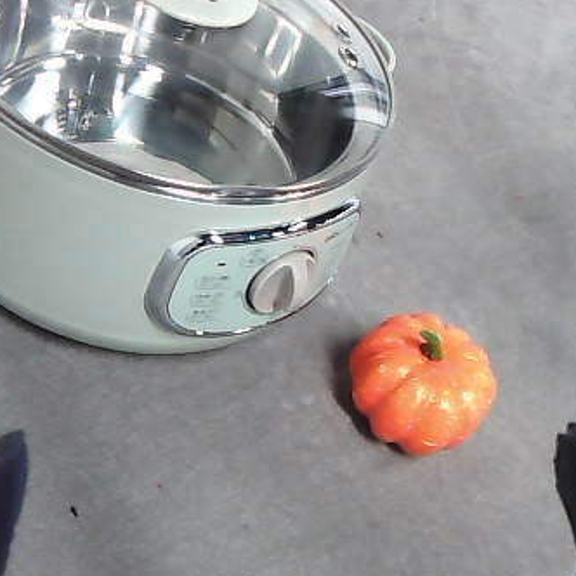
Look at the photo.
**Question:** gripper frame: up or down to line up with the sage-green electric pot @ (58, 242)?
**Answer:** down

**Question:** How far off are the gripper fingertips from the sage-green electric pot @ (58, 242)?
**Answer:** 25.7 centimeters

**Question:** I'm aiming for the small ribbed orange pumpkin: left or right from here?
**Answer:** right

